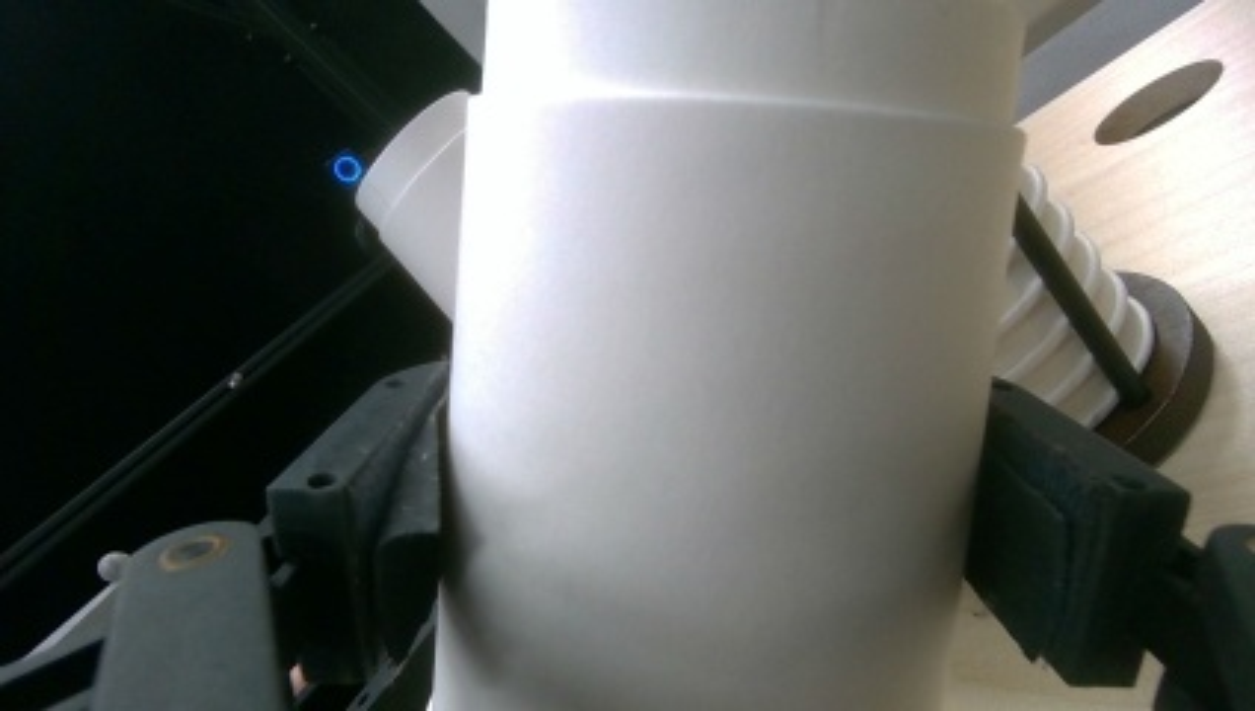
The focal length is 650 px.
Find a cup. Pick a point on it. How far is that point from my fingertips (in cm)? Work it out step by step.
Where the fingertips would meet: at (677, 393), depth ≈ 11.2 cm
Cup: at (711, 368), depth ≈ 6.0 cm
Forward = object depth - fingertip depth = 6.0 - 11.2 = -5.2 cm
Right of the fingertips ≈ -0.1 cm
Down from the fingertips ≈ -0.5 cm
Straight-line distance = √(forward² + right² + down²) = √((-5.2)² + (-0.1)² + (-0.5)²) = 5.2 cm
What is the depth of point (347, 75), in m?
1.534
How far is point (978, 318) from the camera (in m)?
0.068
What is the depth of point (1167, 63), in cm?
31.5
